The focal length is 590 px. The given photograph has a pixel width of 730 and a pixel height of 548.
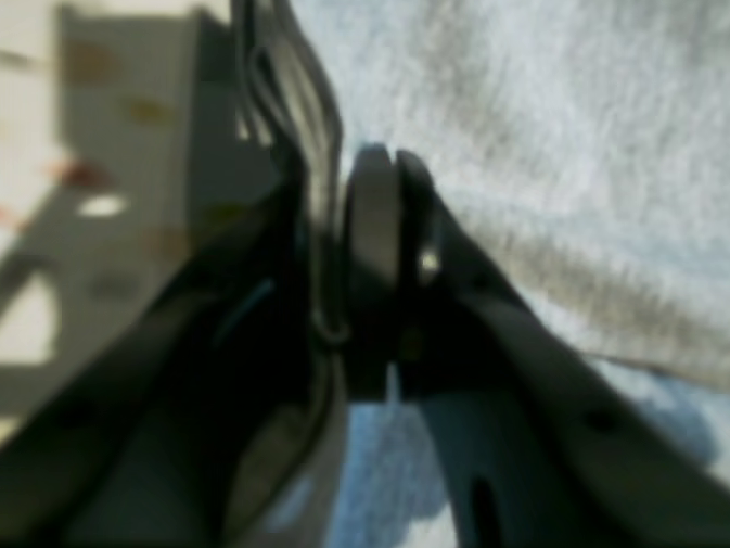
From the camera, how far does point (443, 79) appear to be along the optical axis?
4.70 inches

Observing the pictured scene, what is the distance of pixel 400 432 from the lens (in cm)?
11.9

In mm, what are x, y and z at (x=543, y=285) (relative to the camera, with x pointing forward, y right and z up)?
(119, 36, -2)

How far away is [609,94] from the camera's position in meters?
0.124

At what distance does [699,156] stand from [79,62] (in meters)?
0.139

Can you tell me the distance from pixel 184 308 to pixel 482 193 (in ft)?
0.214

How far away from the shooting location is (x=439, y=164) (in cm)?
11.9

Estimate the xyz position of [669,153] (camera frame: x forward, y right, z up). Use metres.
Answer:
(0.127, 0.066, 0.026)

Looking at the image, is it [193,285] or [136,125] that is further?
[136,125]

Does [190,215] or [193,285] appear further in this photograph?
[190,215]

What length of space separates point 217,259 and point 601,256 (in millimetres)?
74

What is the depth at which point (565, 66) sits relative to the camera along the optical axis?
0.122 meters

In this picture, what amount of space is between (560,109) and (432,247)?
4.9 centimetres

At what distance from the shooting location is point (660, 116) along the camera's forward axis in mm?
127

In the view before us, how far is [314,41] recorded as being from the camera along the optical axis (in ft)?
0.385

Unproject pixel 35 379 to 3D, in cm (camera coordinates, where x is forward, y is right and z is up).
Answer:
(13.0, -7.3, -2.3)

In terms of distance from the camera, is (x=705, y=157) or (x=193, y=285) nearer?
(x=193, y=285)

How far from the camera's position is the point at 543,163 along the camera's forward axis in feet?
0.394

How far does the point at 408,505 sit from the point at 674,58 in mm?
111

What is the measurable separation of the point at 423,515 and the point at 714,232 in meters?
0.086

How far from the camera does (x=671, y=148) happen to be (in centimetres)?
12.7
